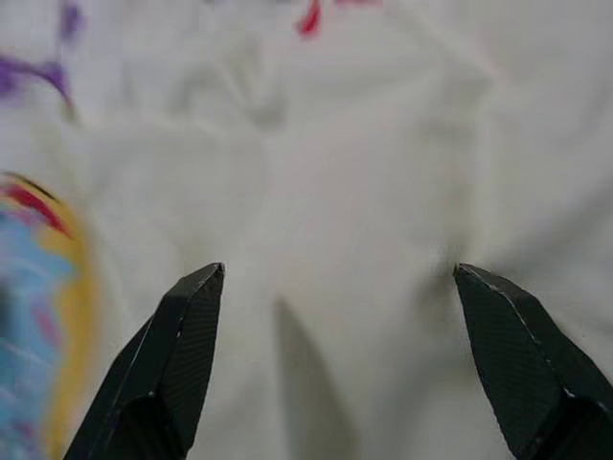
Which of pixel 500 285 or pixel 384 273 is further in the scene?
pixel 384 273

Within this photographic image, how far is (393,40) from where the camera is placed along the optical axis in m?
0.148

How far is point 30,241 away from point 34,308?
34mm

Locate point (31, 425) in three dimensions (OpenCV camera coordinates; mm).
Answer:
(-93, 67, 131)

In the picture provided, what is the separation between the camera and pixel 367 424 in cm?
10.4

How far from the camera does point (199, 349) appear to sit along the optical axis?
85mm

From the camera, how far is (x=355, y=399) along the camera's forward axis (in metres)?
0.107

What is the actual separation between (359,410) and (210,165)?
0.108 m

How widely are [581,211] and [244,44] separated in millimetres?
153

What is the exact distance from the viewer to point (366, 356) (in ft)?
0.357

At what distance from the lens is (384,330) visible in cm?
10.9

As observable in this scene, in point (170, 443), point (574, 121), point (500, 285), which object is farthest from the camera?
point (574, 121)

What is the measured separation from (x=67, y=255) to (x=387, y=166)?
13.4 centimetres

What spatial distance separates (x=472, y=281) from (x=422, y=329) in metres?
0.021

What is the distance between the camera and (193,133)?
16.9 centimetres

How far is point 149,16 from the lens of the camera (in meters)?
0.222

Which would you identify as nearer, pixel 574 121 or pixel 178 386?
pixel 178 386

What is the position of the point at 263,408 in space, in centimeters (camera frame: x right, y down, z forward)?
(-1.2, 5.3, 11.2)

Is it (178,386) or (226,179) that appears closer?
(178,386)

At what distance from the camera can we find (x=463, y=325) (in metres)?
0.106

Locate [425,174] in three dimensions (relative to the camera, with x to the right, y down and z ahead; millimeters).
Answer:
(38, -16, 124)

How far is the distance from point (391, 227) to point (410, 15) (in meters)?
0.086

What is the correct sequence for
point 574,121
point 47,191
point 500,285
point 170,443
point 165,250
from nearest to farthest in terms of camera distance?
point 170,443 → point 500,285 → point 574,121 → point 165,250 → point 47,191
